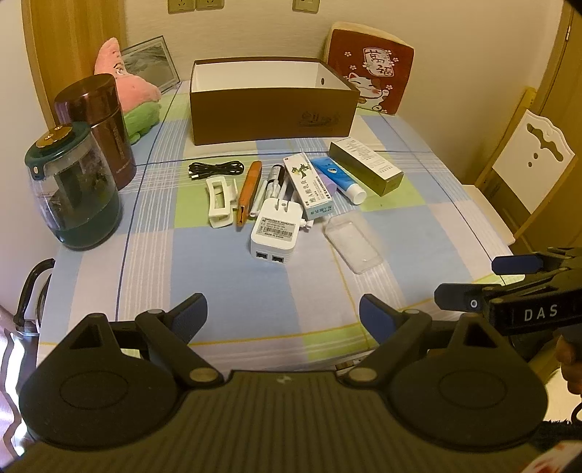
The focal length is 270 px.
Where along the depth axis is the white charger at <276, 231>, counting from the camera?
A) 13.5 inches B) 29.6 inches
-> A) 13.5 inches
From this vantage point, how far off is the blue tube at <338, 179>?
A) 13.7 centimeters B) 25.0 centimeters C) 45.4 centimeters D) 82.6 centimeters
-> C) 45.4 centimeters
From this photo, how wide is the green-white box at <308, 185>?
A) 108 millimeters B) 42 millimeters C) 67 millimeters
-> B) 42 millimeters
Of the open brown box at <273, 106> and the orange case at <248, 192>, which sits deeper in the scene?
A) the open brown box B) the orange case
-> A) the open brown box
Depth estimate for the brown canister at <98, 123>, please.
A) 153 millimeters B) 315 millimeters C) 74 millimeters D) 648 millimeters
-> B) 315 millimeters
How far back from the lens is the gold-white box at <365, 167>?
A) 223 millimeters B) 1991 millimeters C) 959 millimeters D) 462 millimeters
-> D) 462 millimeters
